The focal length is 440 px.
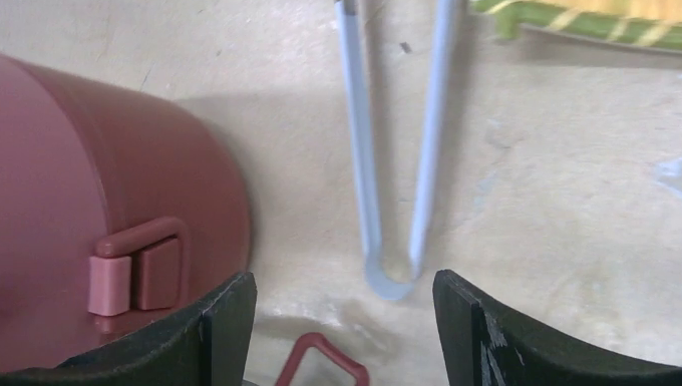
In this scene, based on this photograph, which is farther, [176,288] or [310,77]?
[310,77]

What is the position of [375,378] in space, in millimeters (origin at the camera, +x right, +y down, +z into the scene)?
(17, 93, 214)

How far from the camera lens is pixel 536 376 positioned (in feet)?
0.228

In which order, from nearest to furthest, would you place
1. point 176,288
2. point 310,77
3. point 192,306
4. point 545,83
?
1. point 192,306
2. point 176,288
3. point 545,83
4. point 310,77

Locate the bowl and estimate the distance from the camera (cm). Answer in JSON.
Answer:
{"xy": [47, 181], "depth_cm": 12.7}

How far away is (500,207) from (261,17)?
0.508ft

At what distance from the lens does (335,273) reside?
0.220 m

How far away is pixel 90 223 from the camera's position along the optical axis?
0.442 feet

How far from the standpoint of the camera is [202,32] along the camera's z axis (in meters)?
0.247

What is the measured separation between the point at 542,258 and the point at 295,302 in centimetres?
12.3

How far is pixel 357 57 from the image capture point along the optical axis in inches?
8.00

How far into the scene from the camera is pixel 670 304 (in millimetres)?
167

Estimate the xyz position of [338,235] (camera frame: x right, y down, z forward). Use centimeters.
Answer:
(-0.1, 2.1, 21.9)

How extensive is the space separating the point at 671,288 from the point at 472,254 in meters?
0.078

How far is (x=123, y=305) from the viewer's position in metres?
0.137

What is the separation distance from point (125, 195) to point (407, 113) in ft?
0.408

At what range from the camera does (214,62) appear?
0.245 metres

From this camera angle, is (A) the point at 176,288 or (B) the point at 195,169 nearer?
(A) the point at 176,288
